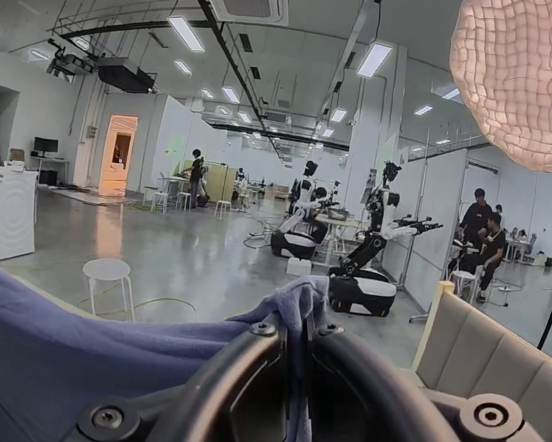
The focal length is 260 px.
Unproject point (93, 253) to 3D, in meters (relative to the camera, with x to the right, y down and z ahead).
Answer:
(-2.250, 0.437, 2.731)

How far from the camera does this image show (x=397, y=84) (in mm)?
5003

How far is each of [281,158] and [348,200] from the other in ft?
7.883

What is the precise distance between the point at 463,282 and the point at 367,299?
1.346 m

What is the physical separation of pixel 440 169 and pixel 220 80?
646.3 cm

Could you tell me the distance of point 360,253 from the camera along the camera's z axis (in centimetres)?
245.5

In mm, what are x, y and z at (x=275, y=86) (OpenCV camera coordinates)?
(-83, -3943, 7013)

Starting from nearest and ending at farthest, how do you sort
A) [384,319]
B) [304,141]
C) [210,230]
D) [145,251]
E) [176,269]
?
1. [384,319]
2. [176,269]
3. [145,251]
4. [210,230]
5. [304,141]

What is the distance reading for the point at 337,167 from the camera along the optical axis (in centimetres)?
682.5

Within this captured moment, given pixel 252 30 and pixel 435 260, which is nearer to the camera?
pixel 435 260

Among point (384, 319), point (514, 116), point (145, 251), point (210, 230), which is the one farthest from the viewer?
point (210, 230)

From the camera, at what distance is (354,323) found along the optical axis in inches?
86.74

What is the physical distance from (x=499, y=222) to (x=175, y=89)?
817.6cm

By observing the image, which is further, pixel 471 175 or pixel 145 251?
pixel 471 175

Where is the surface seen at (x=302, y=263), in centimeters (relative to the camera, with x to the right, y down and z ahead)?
(34.0, 55.2, 335.7)

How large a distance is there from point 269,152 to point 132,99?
13.825 ft

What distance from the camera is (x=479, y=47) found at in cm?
64.3

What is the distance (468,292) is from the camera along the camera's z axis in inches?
100.47

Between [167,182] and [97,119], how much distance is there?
2.949m

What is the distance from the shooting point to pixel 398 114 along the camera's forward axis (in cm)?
511.9

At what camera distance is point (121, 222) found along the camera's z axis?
4251mm

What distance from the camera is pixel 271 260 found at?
3798mm

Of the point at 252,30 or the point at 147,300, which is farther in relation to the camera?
the point at 252,30
